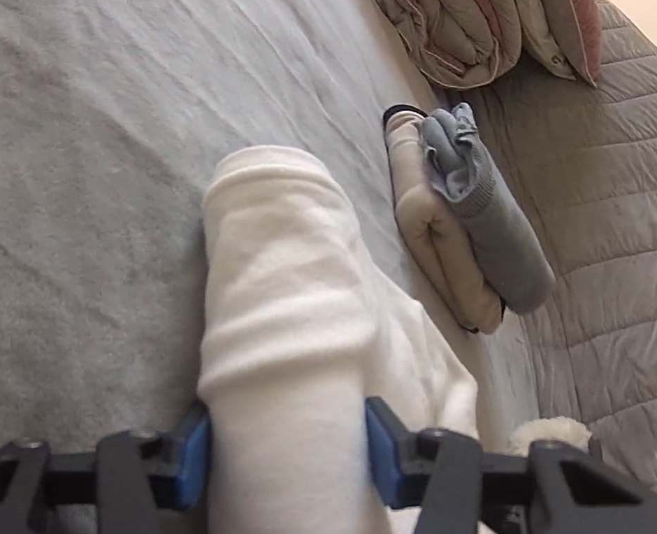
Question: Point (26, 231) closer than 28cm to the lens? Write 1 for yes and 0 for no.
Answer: 1

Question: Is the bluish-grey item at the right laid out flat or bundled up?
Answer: It is rolled up into a compact bundle.

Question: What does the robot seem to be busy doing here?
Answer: It seems to be folding or rolling up clothes on a soft grey surface.

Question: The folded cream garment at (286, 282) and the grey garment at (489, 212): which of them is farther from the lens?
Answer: The grey garment.

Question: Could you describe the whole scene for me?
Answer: A gripper with blue pads on its jaws is around a white piece of fabric lying on a soft grey surface. Nearby are two neat bundles, one beige with dark trim and one bluish-grey, with a fluffy cream-coloured object lower down on the right. A quilted grey cover and some bunched-up bedding can be seen toward the right and top.

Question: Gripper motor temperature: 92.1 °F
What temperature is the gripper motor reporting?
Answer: 92.1 °F

